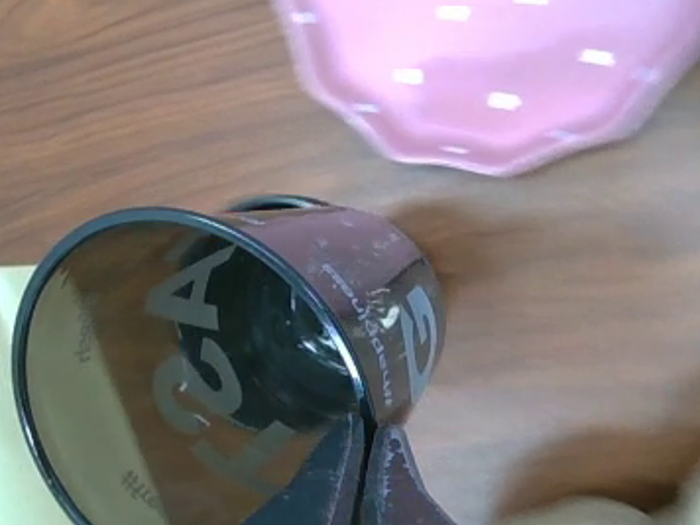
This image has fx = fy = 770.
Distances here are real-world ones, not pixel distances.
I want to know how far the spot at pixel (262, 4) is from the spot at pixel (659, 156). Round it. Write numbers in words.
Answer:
Twenty-one centimetres.
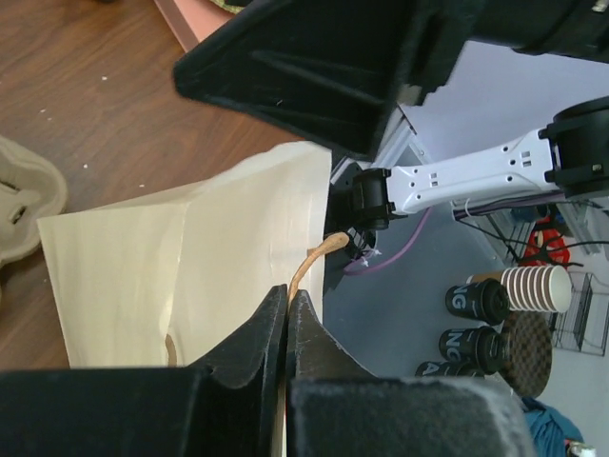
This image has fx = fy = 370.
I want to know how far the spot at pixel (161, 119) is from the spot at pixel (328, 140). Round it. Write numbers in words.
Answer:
Forty-three centimetres.
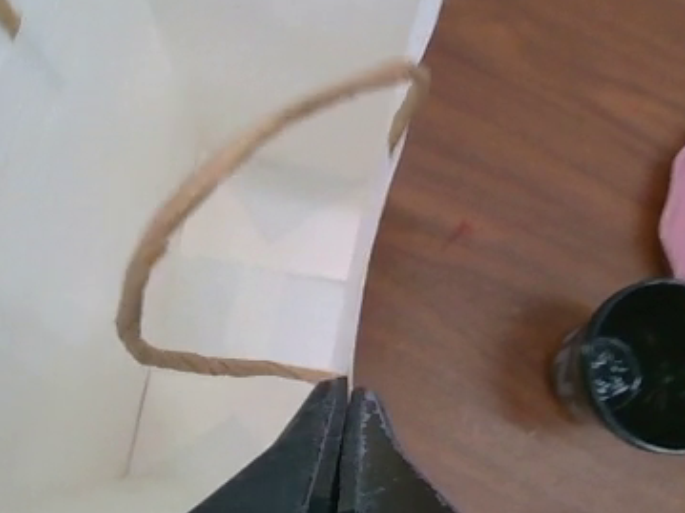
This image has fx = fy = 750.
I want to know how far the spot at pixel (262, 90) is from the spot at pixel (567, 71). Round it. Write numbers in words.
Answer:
Twenty-five centimetres.
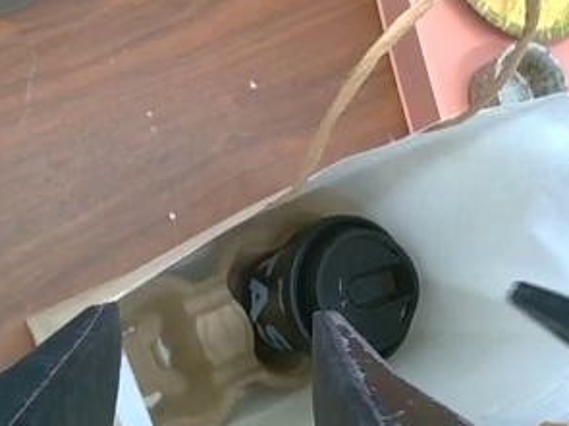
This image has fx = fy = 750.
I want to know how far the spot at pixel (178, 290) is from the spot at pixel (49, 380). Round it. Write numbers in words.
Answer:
Thirty-nine centimetres.
